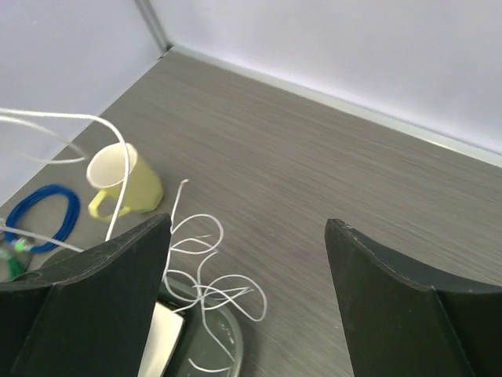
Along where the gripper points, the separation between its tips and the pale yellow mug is 9 inches.
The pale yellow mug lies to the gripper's left.
